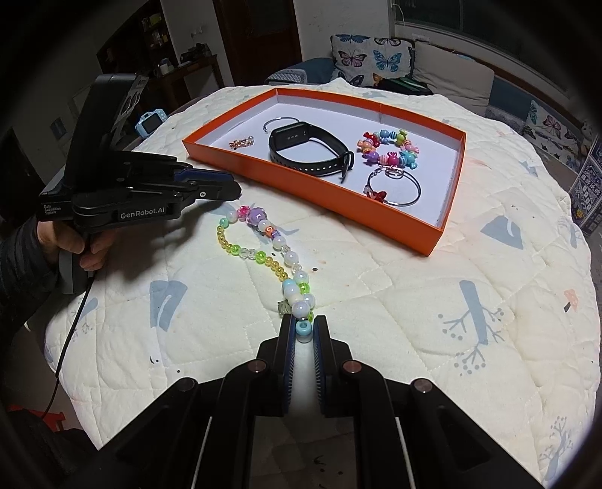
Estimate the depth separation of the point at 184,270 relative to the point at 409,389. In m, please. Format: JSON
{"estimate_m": 0.097}
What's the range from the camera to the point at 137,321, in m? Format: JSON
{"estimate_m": 0.143}
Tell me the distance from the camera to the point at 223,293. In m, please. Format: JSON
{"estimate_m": 0.148}
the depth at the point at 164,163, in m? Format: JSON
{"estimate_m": 0.175}
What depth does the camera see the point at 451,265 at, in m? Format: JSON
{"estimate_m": 0.139}
